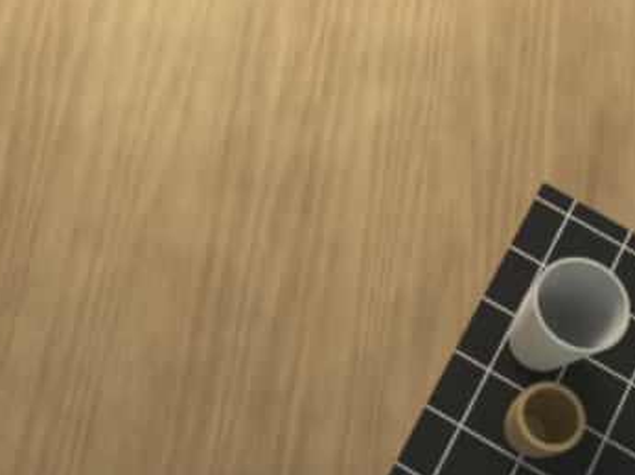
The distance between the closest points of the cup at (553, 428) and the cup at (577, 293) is 1.9cm.
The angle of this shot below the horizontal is 68°.
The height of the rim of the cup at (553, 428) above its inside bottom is 5.8cm.
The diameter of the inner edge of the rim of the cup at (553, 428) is 4.3cm.
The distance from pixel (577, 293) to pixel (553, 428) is 10.8cm.
